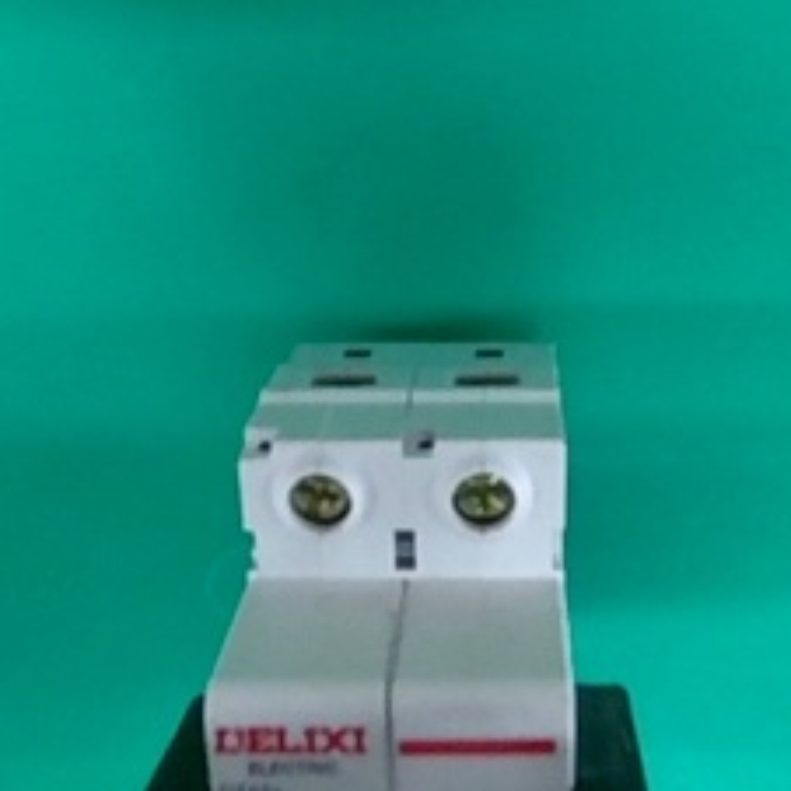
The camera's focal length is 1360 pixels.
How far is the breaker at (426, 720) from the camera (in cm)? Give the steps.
Physical span ≈ 3.6 cm
Edges: (204, 725), (572, 718)
Span in the image = √((572 - 204)² + (725 - 718)²) = 368 px
Depth = focal length · physical span / span in the image = 1360 · 3.6 / 368 = 13.3 cm
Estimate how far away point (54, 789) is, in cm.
22.8
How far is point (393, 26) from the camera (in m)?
0.18
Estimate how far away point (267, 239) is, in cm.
18.9
